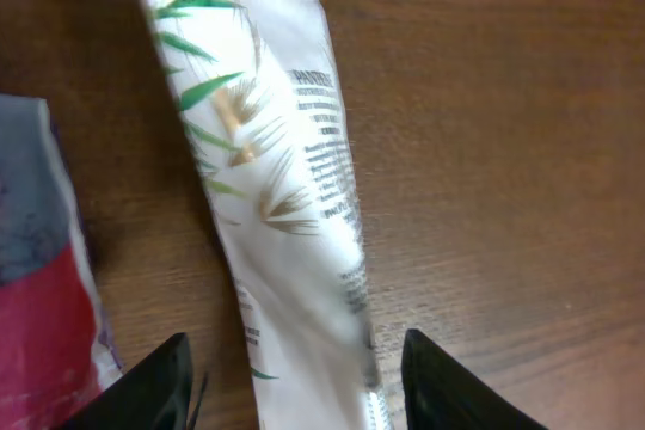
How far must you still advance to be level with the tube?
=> ~1.2 inches
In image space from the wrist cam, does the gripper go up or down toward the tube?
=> Up
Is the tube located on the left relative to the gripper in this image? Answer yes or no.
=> Yes
